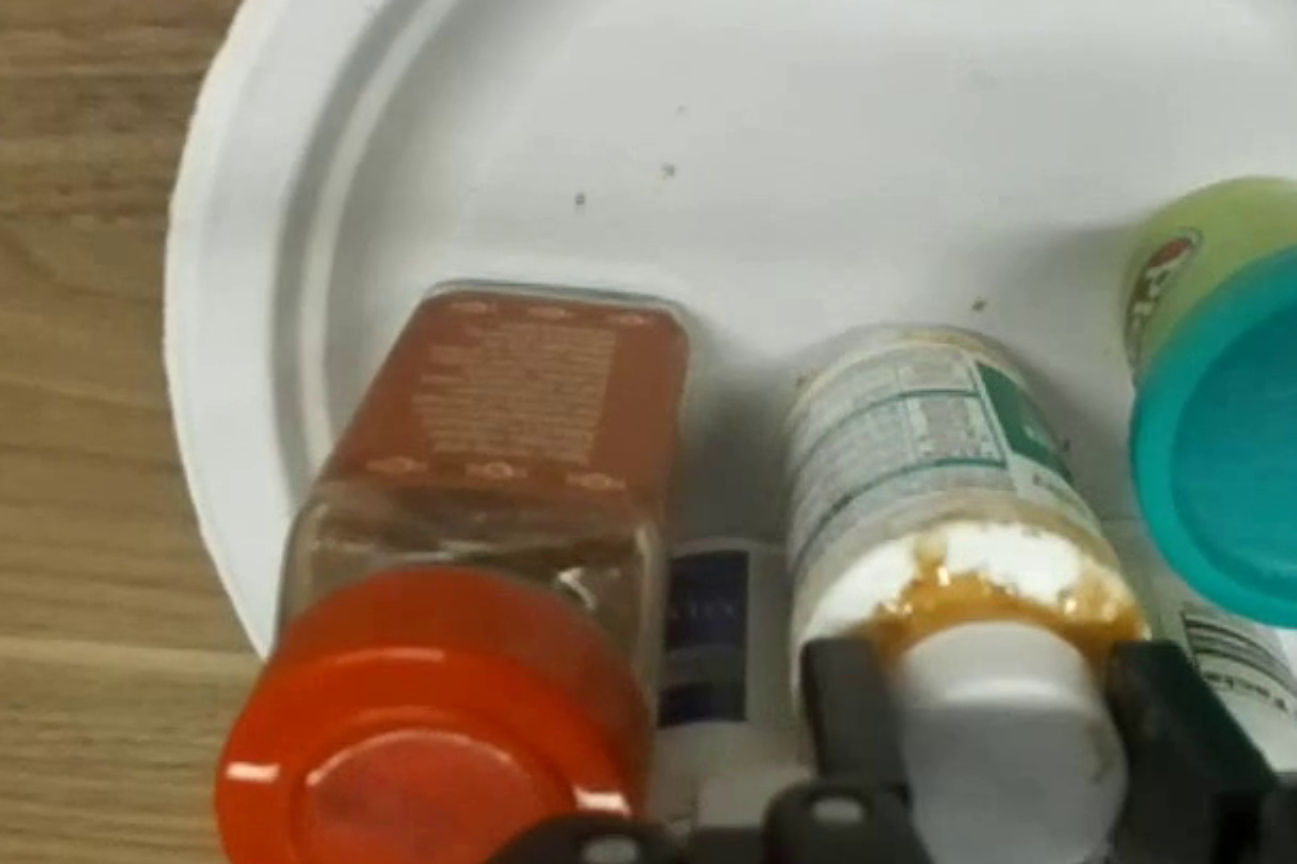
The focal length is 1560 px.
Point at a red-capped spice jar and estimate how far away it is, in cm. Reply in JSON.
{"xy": [446, 715], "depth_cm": 15.2}
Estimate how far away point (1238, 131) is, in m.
0.226
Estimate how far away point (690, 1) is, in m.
0.221
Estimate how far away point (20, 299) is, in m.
0.250
